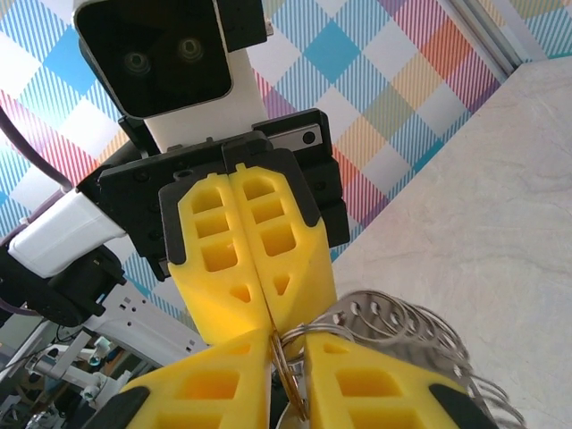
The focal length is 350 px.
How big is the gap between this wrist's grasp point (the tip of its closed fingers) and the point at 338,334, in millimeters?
15

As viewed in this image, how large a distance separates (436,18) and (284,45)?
32.0 cm

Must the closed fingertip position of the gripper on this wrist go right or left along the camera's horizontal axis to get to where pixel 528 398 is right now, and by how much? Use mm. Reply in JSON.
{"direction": "right", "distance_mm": 227}

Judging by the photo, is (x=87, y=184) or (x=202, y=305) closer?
(x=202, y=305)

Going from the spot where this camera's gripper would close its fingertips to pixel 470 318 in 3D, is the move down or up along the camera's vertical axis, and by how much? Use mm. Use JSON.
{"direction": "down", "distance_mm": 89}

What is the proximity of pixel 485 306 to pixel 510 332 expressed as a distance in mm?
46

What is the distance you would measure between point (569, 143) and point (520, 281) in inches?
8.79

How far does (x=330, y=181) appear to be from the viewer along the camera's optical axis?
0.167 metres

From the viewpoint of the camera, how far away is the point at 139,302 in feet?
1.527

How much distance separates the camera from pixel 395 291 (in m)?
0.554

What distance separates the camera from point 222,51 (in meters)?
0.120

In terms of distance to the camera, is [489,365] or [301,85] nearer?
[489,365]

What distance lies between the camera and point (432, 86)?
2.470 ft

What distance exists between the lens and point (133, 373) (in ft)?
4.285

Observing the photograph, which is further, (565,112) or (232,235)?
(565,112)

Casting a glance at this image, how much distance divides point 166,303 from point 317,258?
2.553 feet

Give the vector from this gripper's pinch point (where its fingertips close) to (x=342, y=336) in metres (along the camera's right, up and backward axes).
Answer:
(0.015, 0.002, -0.004)

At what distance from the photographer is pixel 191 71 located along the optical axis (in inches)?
4.78

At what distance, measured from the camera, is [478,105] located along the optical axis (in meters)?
0.780

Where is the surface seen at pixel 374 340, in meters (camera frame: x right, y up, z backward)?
(0.026, -0.035, -0.099)

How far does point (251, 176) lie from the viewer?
0.125 metres

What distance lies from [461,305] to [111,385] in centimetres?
129.8

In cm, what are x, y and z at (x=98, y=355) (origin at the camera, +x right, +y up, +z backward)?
(-64.3, -49.1, -122.3)

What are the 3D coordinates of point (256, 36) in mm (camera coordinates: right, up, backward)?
(-9, 66, -128)

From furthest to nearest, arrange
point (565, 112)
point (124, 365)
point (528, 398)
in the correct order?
point (124, 365)
point (565, 112)
point (528, 398)

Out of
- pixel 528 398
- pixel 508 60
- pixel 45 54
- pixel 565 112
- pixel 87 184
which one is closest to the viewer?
pixel 87 184

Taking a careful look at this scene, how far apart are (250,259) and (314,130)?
3.12 inches
